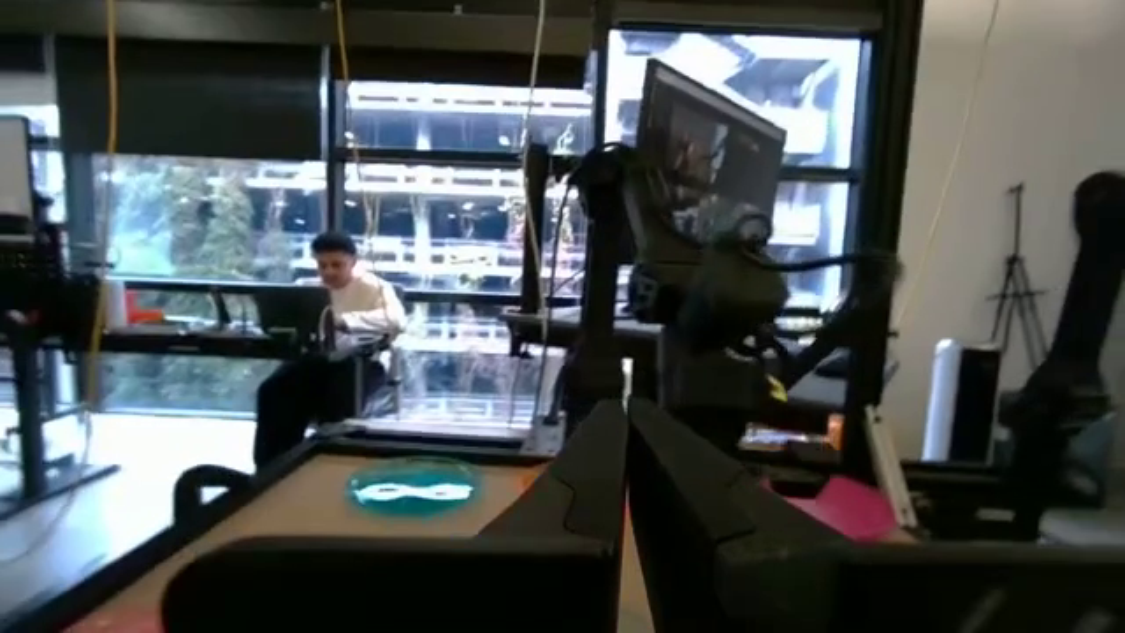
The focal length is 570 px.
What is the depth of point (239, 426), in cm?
312.9
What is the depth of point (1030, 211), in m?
3.106
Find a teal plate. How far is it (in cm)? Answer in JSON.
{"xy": [415, 486], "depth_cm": 66.5}
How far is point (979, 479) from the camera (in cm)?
72.7
